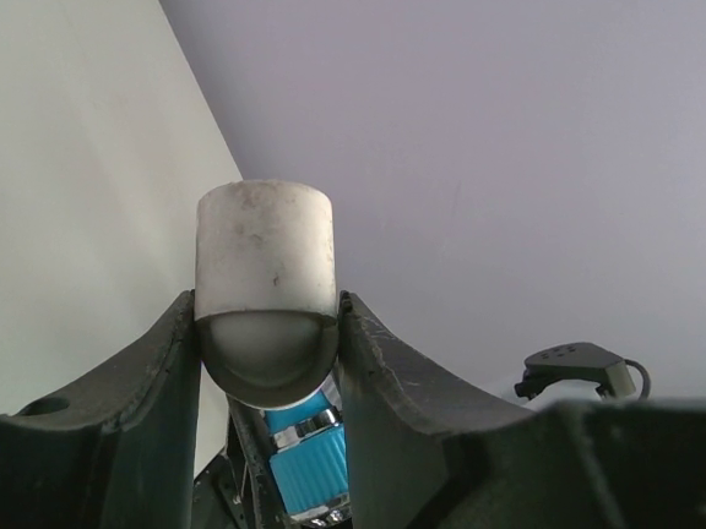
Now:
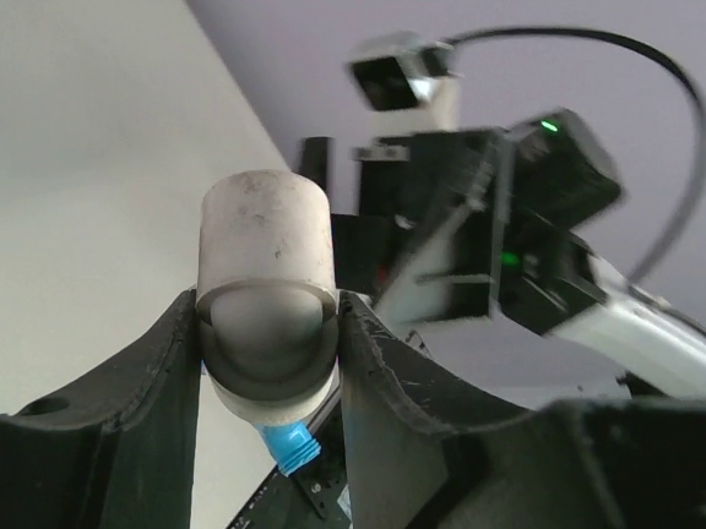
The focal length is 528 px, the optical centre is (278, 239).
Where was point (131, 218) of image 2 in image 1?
[78, 206]
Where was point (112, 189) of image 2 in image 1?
[61, 174]
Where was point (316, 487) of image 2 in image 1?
[238, 499]
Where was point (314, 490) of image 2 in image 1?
[236, 501]
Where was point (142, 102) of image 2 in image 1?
[102, 89]
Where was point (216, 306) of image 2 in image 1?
moved
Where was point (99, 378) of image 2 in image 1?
on the gripper
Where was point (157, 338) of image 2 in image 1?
on the gripper
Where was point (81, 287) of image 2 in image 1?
[17, 271]
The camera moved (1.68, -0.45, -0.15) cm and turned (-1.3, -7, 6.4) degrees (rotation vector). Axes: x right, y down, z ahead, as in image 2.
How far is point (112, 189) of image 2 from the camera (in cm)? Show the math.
Match in image 1: (61, 174)
Lens distortion: small
Without the rotation = (61, 174) rotated by (1.3, 7, -6.4) degrees = (126, 185)
Shift in x = 126 - 112 = 14 px
Pixels from centre = 126 - 278 = -152 px
Depth = (focal length · move right - pixels from centre · move ahead) / shift = (528 · 1.68 - (-152) · (-0.15)) / 14 = (887.04 - 22.8) / 14 = 864.24 / 14 = 61.7 cm
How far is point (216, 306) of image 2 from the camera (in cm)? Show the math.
Match in image 1: it moved, so can't triangulate
Estimated depth ≈ 12.1 cm
